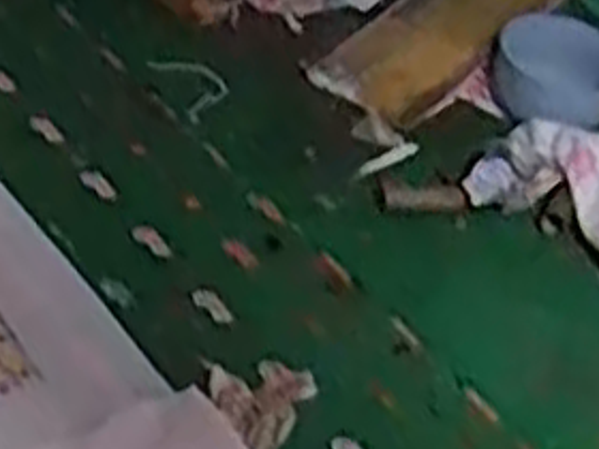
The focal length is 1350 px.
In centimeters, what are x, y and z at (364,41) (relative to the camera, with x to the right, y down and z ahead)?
(5.5, -15.5, 116.2)

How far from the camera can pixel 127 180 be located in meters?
1.02

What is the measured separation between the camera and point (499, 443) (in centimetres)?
85.1

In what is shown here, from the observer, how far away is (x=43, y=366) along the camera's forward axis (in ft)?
2.73

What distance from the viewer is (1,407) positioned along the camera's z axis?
0.79m

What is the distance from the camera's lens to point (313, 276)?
0.97 metres

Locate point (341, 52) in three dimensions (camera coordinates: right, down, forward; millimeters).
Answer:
(35, -145, 1155)

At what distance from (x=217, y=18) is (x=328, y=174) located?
0.699ft

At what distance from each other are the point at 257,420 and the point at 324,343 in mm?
117

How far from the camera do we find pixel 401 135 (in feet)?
3.55

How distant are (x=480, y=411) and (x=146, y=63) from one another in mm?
440

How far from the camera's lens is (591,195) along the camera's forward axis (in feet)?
3.42

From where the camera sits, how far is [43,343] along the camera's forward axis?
84.8 centimetres

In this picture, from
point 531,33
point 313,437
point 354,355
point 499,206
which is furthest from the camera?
point 531,33

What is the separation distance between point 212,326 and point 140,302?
5.3 centimetres

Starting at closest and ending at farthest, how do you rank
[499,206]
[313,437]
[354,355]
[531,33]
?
[313,437]
[354,355]
[499,206]
[531,33]

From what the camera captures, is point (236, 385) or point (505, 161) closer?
point (236, 385)

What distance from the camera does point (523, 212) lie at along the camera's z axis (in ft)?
3.38

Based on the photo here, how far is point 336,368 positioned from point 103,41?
41.6 cm

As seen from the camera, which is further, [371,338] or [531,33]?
[531,33]

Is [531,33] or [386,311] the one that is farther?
[531,33]

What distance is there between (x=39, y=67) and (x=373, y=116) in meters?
0.28

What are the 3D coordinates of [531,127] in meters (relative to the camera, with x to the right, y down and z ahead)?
(0.181, -0.076, 1.082)
